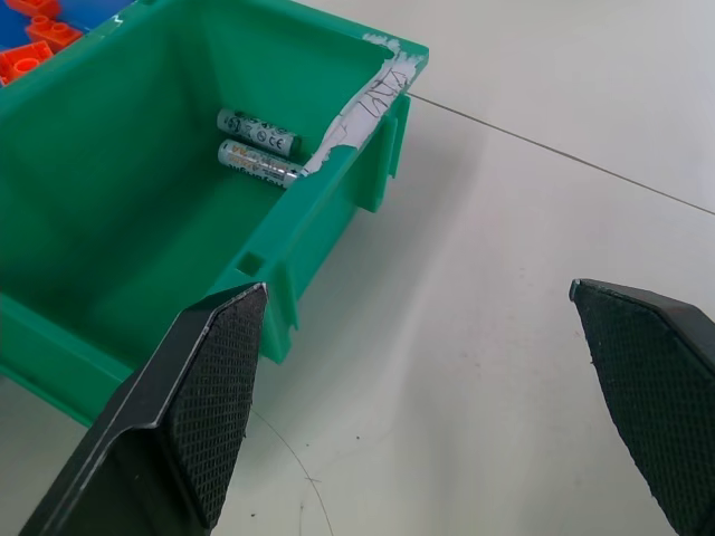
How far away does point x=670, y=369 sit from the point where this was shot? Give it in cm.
6.8

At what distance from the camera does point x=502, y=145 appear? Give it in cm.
27.3

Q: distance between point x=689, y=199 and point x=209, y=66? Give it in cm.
28.8

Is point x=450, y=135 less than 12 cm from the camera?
no

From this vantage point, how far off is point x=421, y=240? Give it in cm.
22.9

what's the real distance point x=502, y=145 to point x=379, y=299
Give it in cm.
13.8

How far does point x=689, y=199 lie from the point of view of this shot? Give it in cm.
26.0

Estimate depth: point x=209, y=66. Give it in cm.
23.6

